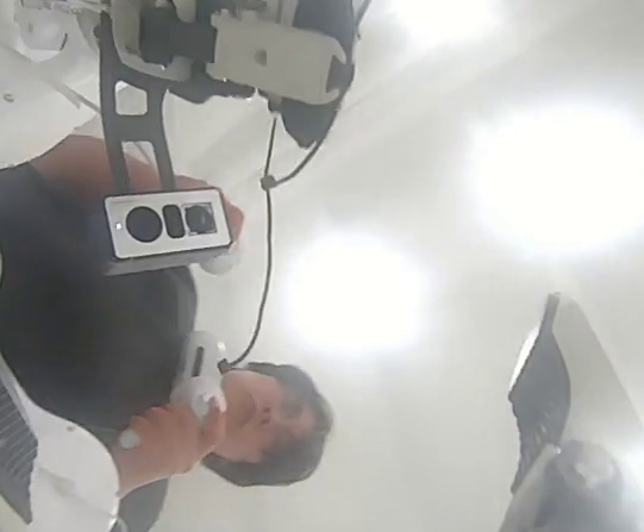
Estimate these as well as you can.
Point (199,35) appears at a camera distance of 10.5 in.
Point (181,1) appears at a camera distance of 10.4 in.
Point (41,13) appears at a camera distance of 12.8 in.
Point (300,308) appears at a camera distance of 126.5 in.
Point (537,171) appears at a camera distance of 139.1 in.
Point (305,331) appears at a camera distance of 123.9 in.
